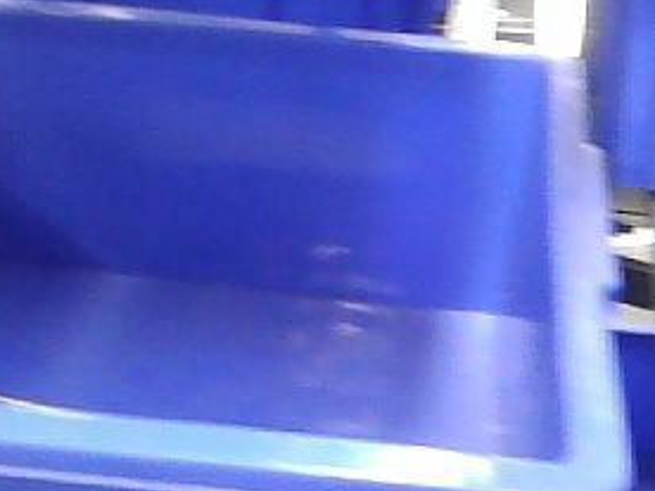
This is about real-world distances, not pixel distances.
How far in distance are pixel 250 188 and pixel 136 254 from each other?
0.088 metres

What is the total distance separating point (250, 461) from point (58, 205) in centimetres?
39.0

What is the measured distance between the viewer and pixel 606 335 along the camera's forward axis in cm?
41.4

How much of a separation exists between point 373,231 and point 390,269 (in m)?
0.026

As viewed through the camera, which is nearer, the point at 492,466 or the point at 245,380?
the point at 492,466

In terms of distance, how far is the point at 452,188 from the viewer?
0.659 metres

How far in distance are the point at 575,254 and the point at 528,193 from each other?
0.604ft

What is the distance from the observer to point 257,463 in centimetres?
35.3

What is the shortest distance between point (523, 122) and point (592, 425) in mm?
287

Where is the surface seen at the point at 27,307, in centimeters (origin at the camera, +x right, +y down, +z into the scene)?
(-17.8, 3.7, 69.6)

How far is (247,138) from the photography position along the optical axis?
66.6 centimetres

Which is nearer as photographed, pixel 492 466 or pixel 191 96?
pixel 492 466

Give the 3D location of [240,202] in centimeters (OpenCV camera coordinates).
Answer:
(-5.1, -2.5, 68.5)

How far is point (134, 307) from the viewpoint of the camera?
69.3 centimetres

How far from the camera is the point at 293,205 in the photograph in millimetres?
680

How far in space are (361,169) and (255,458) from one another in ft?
1.081

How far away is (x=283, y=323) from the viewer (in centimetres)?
68.0

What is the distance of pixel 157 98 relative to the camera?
2.180 ft

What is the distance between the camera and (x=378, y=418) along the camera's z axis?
61.6 cm

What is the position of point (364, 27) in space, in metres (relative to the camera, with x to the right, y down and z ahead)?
(0.023, -0.140, 0.749)
